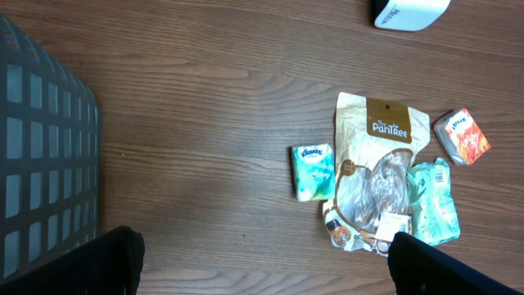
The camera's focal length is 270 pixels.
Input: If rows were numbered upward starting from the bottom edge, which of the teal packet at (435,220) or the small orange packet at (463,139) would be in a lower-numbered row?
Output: the teal packet
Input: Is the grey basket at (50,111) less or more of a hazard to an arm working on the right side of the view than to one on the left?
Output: less
